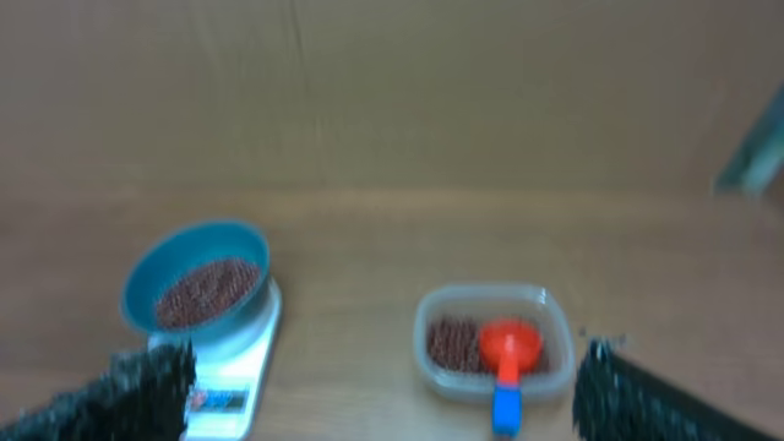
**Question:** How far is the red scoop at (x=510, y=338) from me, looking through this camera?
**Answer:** approx. 0.423 m

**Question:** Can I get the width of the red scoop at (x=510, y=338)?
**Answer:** approx. 0.062 m

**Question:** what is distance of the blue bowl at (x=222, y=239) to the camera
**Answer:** approx. 0.527 m

